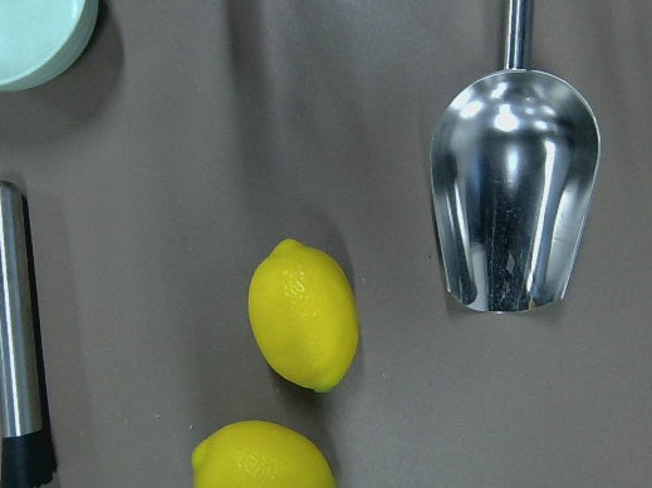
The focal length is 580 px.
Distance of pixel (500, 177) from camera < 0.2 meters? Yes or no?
No.
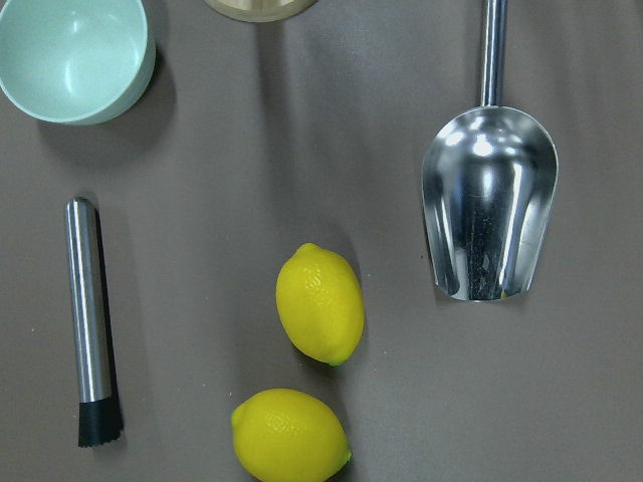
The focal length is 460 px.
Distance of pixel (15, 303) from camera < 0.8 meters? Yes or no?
Yes.
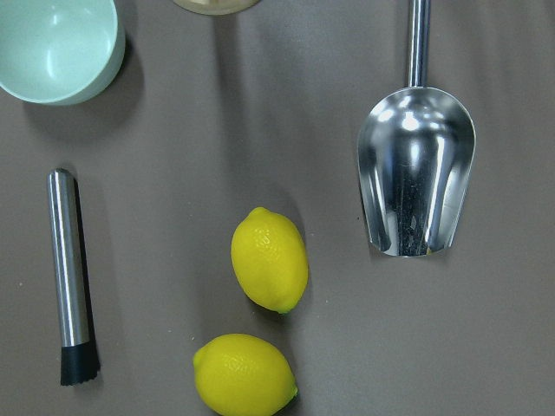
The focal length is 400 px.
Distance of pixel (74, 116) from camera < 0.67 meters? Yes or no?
Yes.
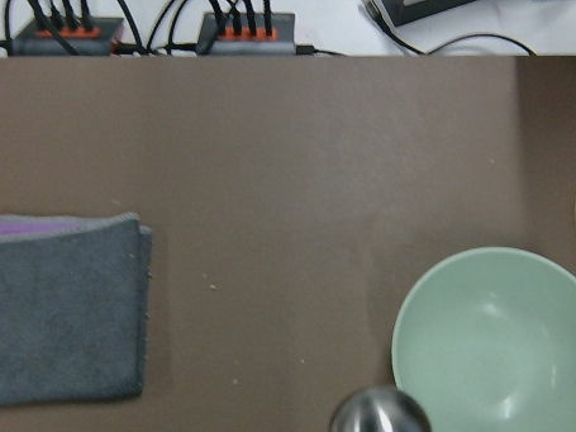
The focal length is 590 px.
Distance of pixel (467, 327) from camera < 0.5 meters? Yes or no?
Yes.
